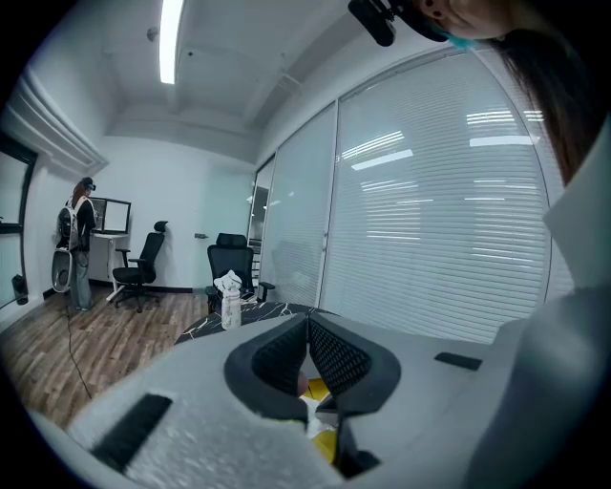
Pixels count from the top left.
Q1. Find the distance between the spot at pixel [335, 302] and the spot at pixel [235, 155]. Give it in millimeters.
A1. 2916 mm

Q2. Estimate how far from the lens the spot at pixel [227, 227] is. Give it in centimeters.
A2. 235.5 cm

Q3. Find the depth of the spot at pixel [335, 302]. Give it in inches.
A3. 33.2 in

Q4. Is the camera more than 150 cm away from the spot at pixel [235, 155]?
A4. yep

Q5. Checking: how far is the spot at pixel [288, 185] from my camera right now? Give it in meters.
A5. 1.423 m

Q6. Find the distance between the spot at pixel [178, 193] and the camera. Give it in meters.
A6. 1.810 m

